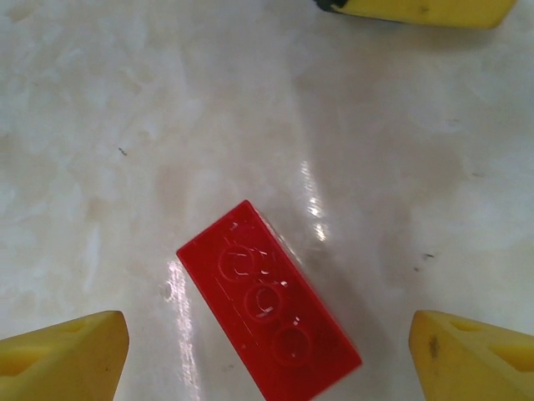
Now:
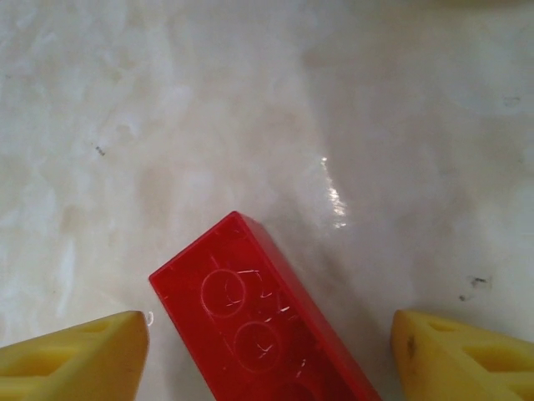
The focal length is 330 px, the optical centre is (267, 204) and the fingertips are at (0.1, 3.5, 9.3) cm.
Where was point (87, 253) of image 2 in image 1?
[110, 238]
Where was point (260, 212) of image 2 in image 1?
[261, 204]
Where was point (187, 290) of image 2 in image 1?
[207, 261]
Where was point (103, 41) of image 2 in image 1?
[125, 58]
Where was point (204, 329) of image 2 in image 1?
[221, 292]
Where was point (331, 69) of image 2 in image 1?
[318, 92]
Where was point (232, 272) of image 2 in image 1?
[244, 248]
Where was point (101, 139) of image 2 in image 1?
[123, 141]
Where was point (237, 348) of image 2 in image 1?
[247, 304]
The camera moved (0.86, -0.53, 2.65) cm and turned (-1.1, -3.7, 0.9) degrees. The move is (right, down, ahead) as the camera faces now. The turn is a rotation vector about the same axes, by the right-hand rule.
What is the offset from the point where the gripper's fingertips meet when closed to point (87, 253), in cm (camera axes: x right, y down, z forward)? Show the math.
Same point in image 1: (110, 238)
Lens distortion: small
Without the rotation = (110, 238) rotated by (1.1, 3.7, -0.9) degrees = (136, 233)
Disparity in x = 136 - 87 = 49 px
Pixels from centre = 136 - 267 = -131 px
Depth = (focal length * move right - pixels from centre * move ahead) / disparity = (330 * 0.86 - (-131) * 2.65) / 49 = (283.8 - (-347.15)) / 49 = 630.95 / 49 = 12.9 cm
Right of the camera = (x - centre x) * depth / focal length = (87 - 267) * 12.9 / 330 = -7.0 cm
Down from the camera = (y - centre y) * depth / focal length = (253 - 204) * 12.9 / 330 = 1.9 cm
Offset = (right, down, depth) - fingertips = (-7.0, 1.9, 12.9) - (0.1, 3.5, 9.3) = (-7.1, -1.6, 3.6) cm
Is that point where the fingertips would close? no
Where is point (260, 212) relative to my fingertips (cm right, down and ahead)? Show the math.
Same point in image 1: (261, 204)
Lens distortion: small
Without the rotation = (261, 204) rotated by (1.1, 3.7, -0.9) degrees = (282, 198)
Disparity in x = 282 - 260 = 22 px
Pixels from centre = 282 - 267 = 15 px
Depth = (focal length * move right - pixels from centre * move ahead) / disparity = (330 * 0.86 - 15 * 2.65) / 22 = (283.8 - 39.75) / 22 = 244.05 / 22 = 11.1 cm
Right of the camera = (x - centre x) * depth / focal length = (260 - 267) * 11.1 / 330 = -0.2 cm
Down from the camera = (y - centre y) * depth / focal length = (212 - 204) * 11.1 / 330 = 0.3 cm
Offset = (right, down, depth) - fingertips = (-0.2, 0.3, 11.1) - (0.1, 3.5, 9.3) = (-0.3, -3.2, 1.8) cm
Is that point where the fingertips would close? no
